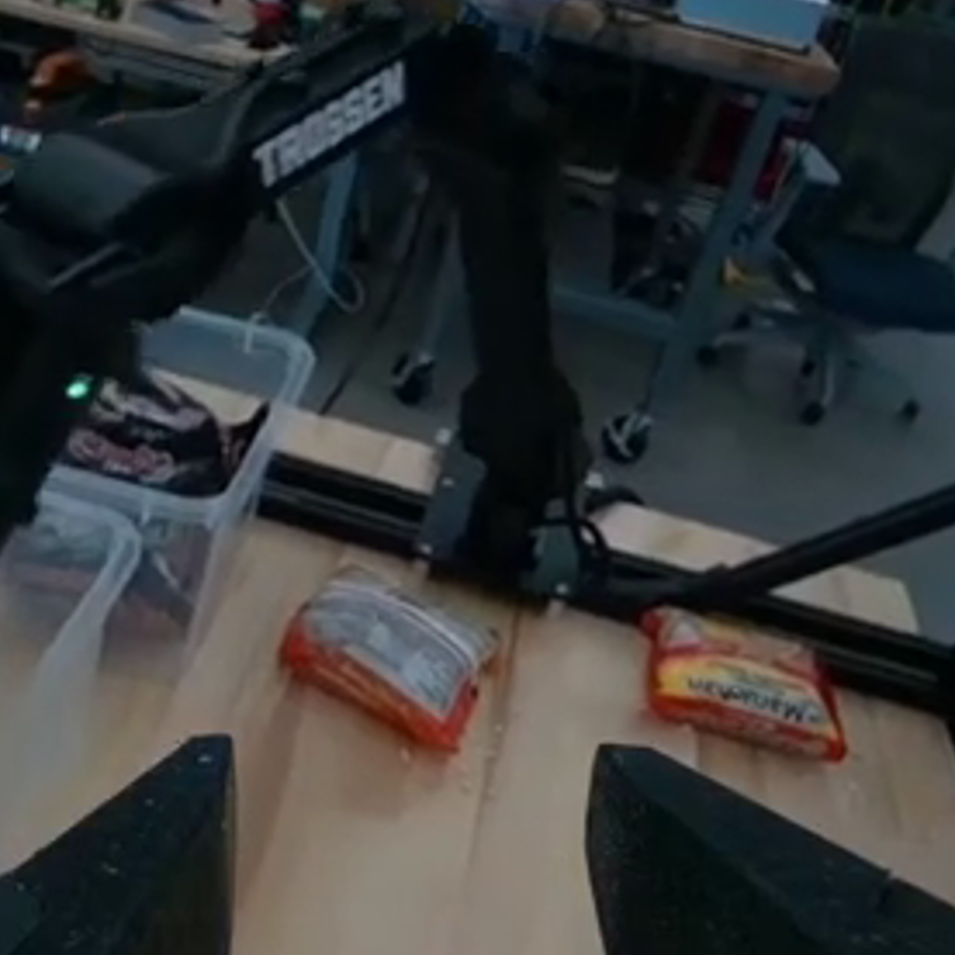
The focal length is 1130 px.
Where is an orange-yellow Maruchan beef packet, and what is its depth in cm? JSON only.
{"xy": [738, 679], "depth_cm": 78.0}
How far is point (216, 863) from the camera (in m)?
0.091
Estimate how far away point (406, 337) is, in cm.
338.7
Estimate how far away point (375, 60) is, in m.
0.488
